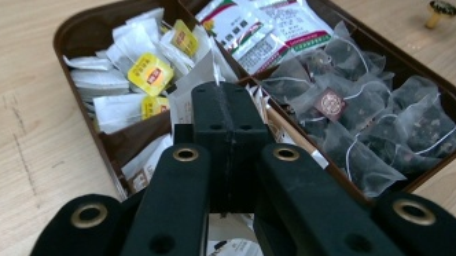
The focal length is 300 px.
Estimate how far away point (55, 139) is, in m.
0.25
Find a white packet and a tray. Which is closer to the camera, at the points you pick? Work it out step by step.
White packet: at (118, 109), depth ≈ 21.7 cm
Tray: at (84, 33), depth ≈ 26.1 cm
Comparison: 21.7 < 26.1
Closer: white packet
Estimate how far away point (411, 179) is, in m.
0.20
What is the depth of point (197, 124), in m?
0.09
